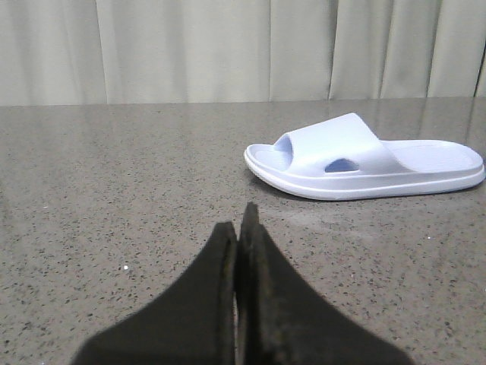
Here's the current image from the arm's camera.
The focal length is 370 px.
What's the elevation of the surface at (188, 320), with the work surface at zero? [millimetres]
113

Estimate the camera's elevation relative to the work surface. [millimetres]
162

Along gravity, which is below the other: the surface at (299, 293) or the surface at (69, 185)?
surface at (69, 185)

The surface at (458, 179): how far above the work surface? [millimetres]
16

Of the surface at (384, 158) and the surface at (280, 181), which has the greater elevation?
surface at (384, 158)

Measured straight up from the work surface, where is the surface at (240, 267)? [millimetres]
92

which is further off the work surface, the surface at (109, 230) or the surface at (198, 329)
surface at (198, 329)

